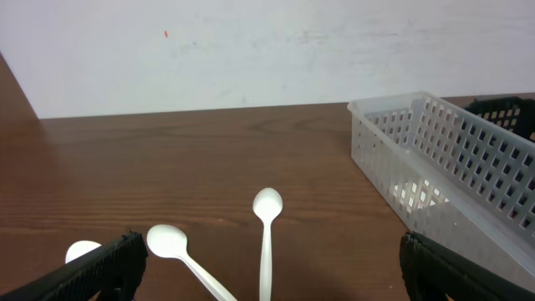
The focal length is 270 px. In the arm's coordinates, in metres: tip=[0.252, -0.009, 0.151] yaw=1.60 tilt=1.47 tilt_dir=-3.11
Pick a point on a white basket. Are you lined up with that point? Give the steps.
White basket: at (452, 175)
Spot straight below the gripper: below the picture
Error right in the picture ≈ 0.232 m
Error up in the picture ≈ 0.217 m
Picture right, in the arm's axes = (cos(yaw), sin(yaw)) = (cos(1.60), sin(1.60)) = (-0.029, 1.000)
Picture up, in the arm's axes = (-sin(yaw), cos(yaw)) = (-1.000, -0.029)
Move = error right × picture right + error up × picture up = 0.232 × (-0.029, 1.000) + 0.217 × (-1.000, -0.029) = (-0.224, 0.226) m
New position = tip + move = (0.252, -0.009) + (-0.224, 0.226) = (0.028, 0.217) m
Distance to move = √((-0.224)² + 0.226²) = 0.318 m
Lined up (within 0.02 m)? 0.318 ≥ 0.02, so no
